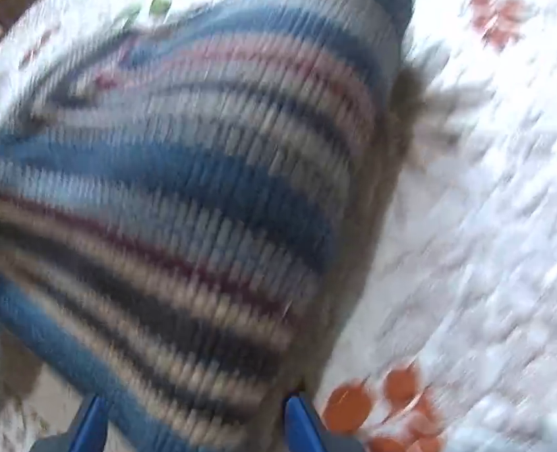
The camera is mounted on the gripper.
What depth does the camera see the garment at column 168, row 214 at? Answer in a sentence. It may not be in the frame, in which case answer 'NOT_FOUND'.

That's 5.8 inches.

